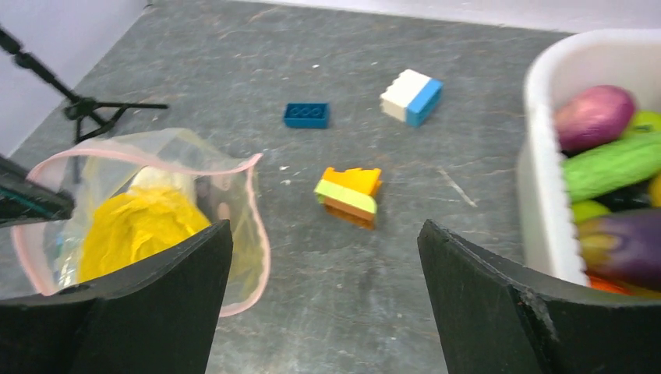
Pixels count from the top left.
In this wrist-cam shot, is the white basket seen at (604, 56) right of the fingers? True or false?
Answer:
true
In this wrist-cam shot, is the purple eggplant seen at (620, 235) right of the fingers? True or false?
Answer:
true
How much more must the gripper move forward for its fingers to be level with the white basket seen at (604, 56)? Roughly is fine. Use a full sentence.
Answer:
The remaining forward travel before the fingers are even with the white basket seen at (604, 56) is 22 cm.
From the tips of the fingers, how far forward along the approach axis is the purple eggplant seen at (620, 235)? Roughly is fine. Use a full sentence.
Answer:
The fingertips would draw level with the purple eggplant seen at (620, 235) after a forward move of 5 cm.
